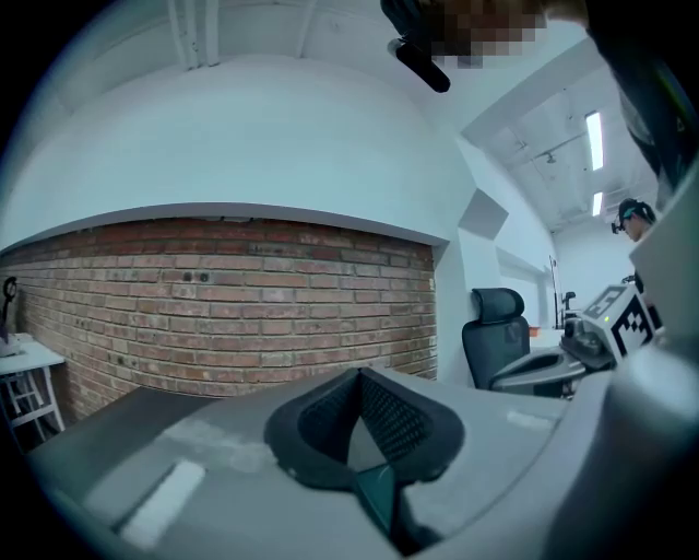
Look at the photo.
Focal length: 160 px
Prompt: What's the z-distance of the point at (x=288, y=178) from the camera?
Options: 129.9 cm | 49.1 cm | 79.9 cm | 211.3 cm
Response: 49.1 cm

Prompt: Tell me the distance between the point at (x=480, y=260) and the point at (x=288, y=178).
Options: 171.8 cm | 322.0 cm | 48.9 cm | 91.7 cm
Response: 91.7 cm

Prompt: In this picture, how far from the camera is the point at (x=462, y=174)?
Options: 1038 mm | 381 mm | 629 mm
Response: 629 mm

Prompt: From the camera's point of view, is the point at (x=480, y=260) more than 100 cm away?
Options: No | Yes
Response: No

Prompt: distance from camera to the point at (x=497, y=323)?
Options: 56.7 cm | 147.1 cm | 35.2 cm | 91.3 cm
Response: 56.7 cm

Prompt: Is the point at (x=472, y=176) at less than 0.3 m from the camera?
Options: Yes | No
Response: No

